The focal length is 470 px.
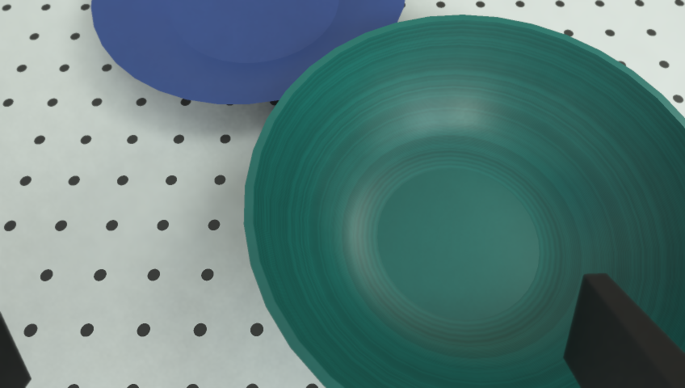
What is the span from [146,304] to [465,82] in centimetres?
16.2

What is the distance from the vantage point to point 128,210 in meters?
0.206

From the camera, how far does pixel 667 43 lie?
0.247 metres

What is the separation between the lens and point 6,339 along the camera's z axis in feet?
0.289

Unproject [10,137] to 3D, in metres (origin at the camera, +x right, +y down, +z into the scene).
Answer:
(-0.158, -0.027, 0.224)

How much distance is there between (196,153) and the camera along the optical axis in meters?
0.219

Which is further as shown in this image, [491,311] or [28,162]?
[28,162]

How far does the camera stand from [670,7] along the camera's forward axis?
25.9cm

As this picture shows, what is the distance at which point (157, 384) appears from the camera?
0.174 m

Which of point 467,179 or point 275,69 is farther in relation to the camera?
point 275,69

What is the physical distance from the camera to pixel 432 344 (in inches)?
6.80

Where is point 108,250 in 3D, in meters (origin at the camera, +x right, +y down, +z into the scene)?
(-0.098, 0.024, 0.198)

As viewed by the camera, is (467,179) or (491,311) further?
(467,179)

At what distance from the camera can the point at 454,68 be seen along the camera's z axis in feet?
0.662

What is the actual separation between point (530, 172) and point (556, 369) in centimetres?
8.4

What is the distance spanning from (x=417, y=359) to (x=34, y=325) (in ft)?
0.487

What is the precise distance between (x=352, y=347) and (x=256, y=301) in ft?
0.165
